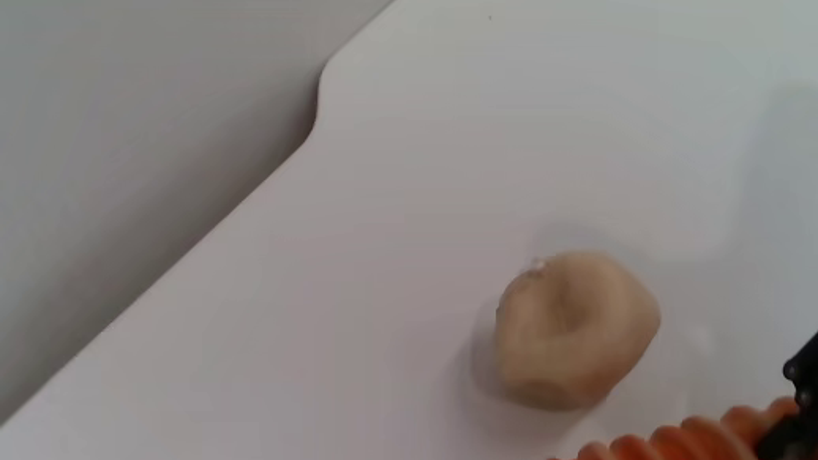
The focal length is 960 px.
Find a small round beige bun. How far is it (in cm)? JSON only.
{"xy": [577, 318], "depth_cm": 33.9}
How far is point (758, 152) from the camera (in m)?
0.456
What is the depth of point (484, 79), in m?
0.468
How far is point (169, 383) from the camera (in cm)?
35.6
